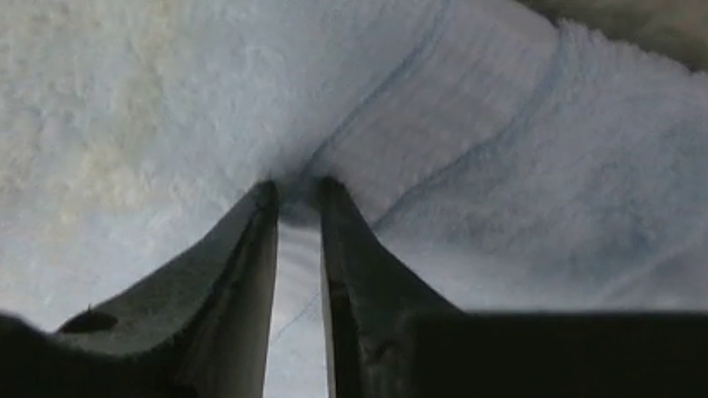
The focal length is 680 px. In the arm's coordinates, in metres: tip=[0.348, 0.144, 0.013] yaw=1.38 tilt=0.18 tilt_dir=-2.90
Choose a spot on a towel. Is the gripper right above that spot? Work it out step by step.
Towel: pixel (52, 19)
Going straight down, the gripper lands at: (297, 196)
Gap right in the image ≈ -0.043 m
Gap up in the image ≈ 0.045 m
Image right, in the arm's axes = (cos(yaw), sin(yaw)) = (cos(1.38), sin(1.38)) = (0.190, 0.982)
Image up, in the arm's axes = (-sin(yaw), cos(yaw)) = (-0.982, 0.190)
Move = gap right × image right + gap up × image up = -0.043 × (0.190, 0.982) + 0.045 × (-0.982, 0.190) = (-0.052, -0.034) m
Target = tip + move = (0.348, 0.144) + (-0.052, -0.034) = (0.296, 0.110) m
Length of the move = √((-0.052)² + (-0.034)²) = 0.062 m
Lined up (within 0.02 m)? 0.062 ≥ 0.02, so no
